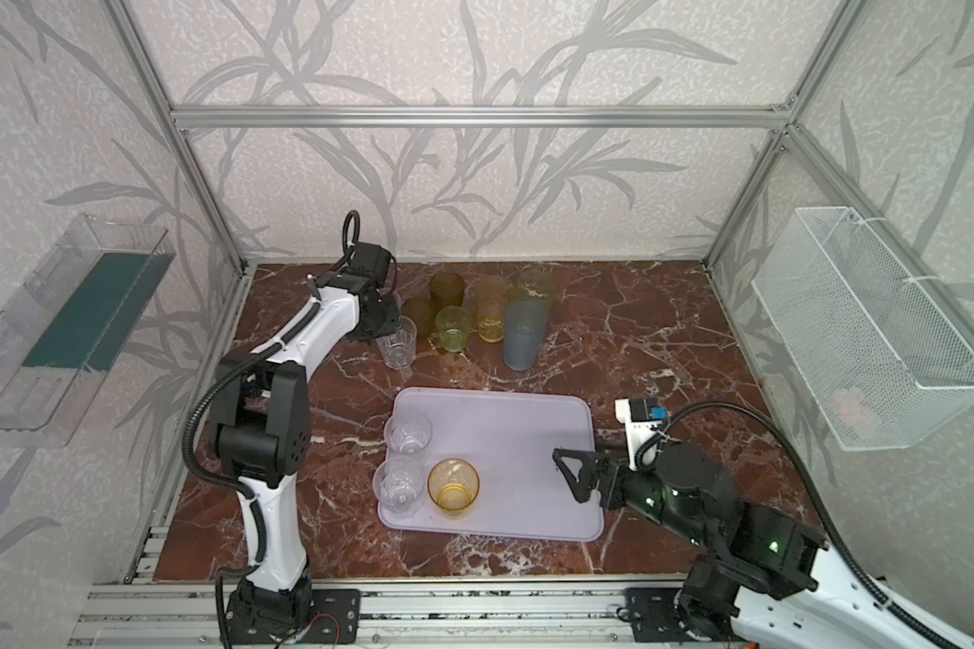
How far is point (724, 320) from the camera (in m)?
1.144
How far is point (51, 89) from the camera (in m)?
0.711
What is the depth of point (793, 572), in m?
0.501
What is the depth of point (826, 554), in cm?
51.3
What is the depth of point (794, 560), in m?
0.509
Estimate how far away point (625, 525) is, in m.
0.848
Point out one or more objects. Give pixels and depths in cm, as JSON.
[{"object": "yellow short glass", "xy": [454, 483], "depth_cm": 86.9}, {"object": "lilac plastic tray", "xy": [512, 439], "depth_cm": 96.7}, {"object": "green short glass", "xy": [454, 322], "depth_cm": 107.2}, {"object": "horizontal aluminium frame bar", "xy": [748, 117], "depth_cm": 96.9}, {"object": "tall yellow glass", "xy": [489, 294], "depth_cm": 104.8}, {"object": "tall blue frosted glass", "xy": [526, 319], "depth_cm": 103.5}]
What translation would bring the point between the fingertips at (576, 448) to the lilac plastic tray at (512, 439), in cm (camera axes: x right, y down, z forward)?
-6.8, 4.9, 23.1
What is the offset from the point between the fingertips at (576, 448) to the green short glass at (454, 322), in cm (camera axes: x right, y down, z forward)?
-18.1, -17.4, 33.6
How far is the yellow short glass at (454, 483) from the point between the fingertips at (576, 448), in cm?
24.6
